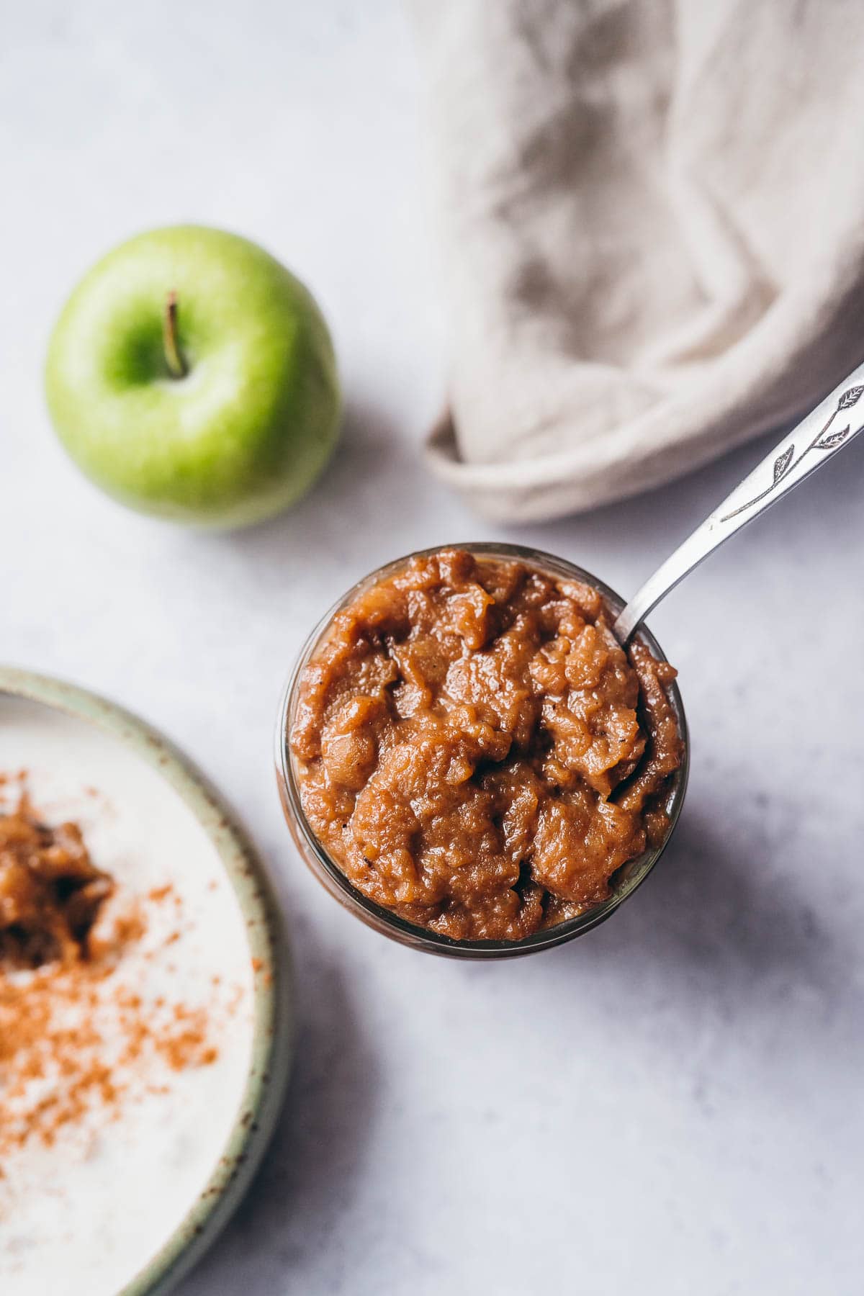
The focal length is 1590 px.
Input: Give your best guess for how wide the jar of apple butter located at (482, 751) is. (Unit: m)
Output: 0.082 m
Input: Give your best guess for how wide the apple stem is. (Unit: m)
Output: 0.003 m
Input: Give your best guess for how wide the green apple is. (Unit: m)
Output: 0.073 m
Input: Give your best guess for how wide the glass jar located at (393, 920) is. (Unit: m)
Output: 0.082 m
